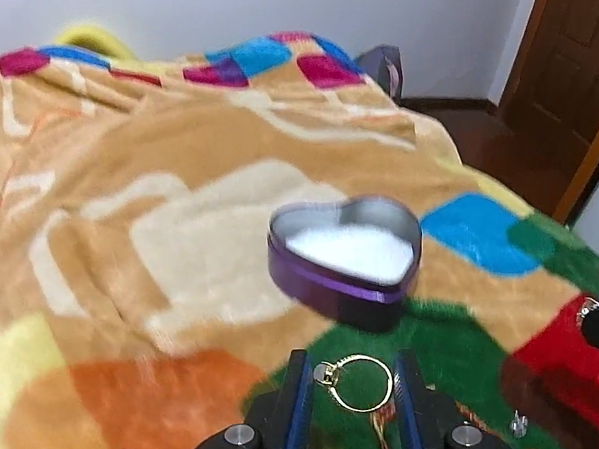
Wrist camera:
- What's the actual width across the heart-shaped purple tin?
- 94 mm
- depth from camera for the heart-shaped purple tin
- 209 mm
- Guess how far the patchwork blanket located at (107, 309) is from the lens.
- 195 mm
